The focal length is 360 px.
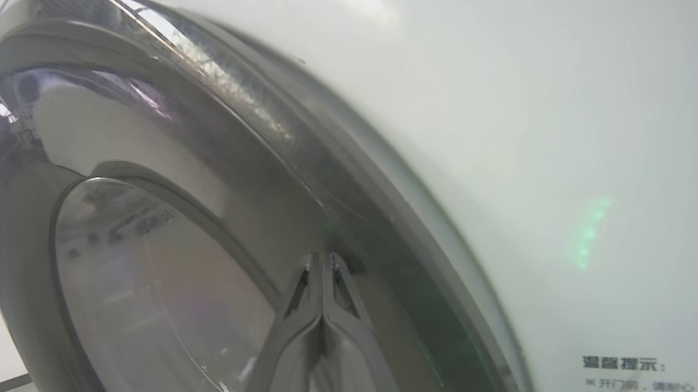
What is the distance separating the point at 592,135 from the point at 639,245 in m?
0.038

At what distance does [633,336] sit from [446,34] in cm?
11.7

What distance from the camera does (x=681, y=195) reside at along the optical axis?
0.108 metres

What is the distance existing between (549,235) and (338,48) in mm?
99

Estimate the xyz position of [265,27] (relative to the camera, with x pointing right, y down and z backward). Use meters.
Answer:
(-0.034, -0.068, -0.148)

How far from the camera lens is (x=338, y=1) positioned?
13.3cm

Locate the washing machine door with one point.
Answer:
[14,251]

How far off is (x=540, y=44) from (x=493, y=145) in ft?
0.101

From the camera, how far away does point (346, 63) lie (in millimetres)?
139

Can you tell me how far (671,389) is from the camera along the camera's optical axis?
0.391 ft

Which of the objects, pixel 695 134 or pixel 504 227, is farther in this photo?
pixel 504 227

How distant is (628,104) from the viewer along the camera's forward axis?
108mm

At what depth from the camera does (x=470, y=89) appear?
123 mm

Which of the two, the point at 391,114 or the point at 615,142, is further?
the point at 391,114

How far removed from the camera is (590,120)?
0.369ft

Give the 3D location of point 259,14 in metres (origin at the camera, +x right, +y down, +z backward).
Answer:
(-0.037, -0.073, -0.147)

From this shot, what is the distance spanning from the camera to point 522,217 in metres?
0.127
